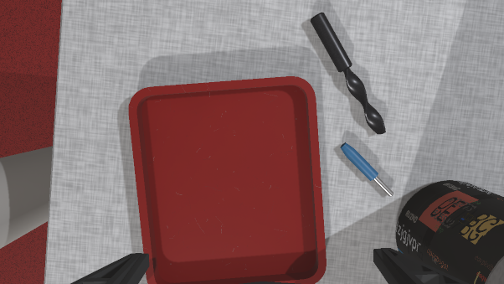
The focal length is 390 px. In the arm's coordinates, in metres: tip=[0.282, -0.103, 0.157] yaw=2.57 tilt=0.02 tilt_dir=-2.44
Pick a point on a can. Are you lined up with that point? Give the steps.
Can: pixel (472, 238)
Spot straight below the gripper: (259, 177)
Error right in the image ≈ 0.104 m
Error up in the image ≈ -0.016 m
Image right, in the arm's axes = (cos(yaw), sin(yaw)) = (cos(2.57), sin(2.57)) = (-0.841, 0.541)
Image up, in the arm's axes = (-sin(yaw), cos(yaw)) = (-0.541, -0.841)
Move = error right * image right + error up * image up = 0.104 * (-0.841, 0.541) + (-0.016) * (-0.541, -0.841) = (-0.079, 0.070) m
New position = tip + move = (0.282, -0.103) + (-0.079, 0.070) = (0.203, -0.033) m
Distance to move = sqrt((-0.079)^2 + 0.070^2) = 0.106 m
Lined up (within 0.02 m)? 0.106 >= 0.02, so no
